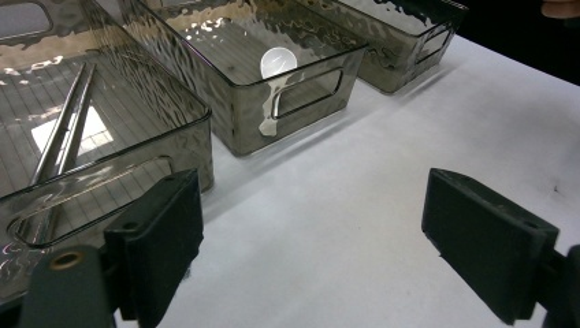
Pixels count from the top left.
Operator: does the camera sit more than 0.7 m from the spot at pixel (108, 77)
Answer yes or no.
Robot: no
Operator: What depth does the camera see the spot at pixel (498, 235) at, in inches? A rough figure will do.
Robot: I'd estimate 3 in.
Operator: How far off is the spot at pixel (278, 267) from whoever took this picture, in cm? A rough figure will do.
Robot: Maybe 21 cm.
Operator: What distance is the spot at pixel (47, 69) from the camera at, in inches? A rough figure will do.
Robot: It's roughly 12 in from the lens.
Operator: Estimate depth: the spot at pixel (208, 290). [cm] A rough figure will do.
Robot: About 19 cm.
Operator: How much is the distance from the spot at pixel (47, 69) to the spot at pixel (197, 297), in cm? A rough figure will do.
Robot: About 31 cm.
